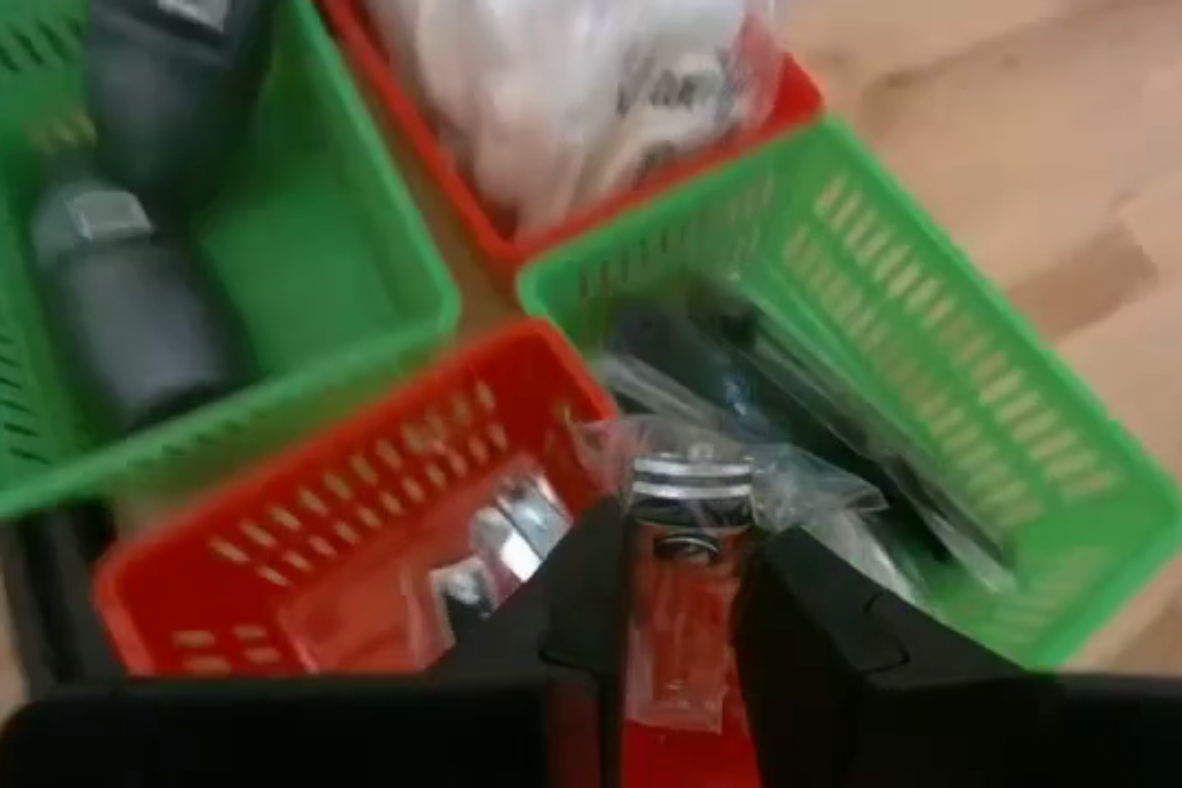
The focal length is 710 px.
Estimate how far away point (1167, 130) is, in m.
0.309
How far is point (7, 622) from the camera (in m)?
0.190
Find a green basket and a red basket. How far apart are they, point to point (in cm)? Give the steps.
Green basket: at (800, 217), depth ≈ 23.3 cm
Red basket: at (508, 250), depth ≈ 18.1 cm
Difference in the image plane ≈ 9.0 cm
Depth difference = 23.3 - 18.1 = 5.2 cm
Total distance = √(difference in the image plane² + depth difference²) = √(9.0² + 5.2²) = 10.4 cm
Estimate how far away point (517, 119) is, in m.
0.208
